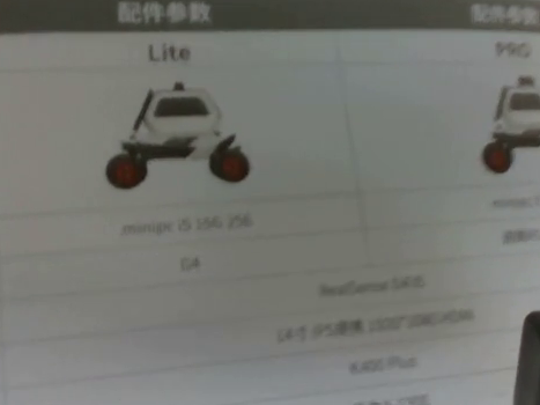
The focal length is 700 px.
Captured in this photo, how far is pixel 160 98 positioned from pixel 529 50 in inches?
3.84

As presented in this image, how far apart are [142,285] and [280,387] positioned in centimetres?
3.6

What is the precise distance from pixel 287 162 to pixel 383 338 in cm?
4.5

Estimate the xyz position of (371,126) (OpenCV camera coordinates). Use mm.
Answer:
(24, -18, 165)

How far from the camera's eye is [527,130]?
17.6 centimetres

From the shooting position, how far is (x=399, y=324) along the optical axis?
0.16m

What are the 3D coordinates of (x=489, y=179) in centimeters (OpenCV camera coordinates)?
(5.4, -0.6, 17.0)

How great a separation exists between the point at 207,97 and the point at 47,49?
0.115 feet

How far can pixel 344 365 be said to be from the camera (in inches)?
6.01

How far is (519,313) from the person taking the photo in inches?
6.48

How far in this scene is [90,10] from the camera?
0.16m

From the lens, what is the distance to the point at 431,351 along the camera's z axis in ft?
0.52

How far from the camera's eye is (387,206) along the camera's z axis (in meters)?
0.16

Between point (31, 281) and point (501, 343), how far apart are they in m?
0.10

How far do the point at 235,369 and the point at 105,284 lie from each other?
32mm

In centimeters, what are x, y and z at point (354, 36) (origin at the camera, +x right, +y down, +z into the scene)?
(2.1, -4.1, 16.9)

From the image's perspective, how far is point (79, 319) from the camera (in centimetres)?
14.3

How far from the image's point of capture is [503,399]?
16.0cm
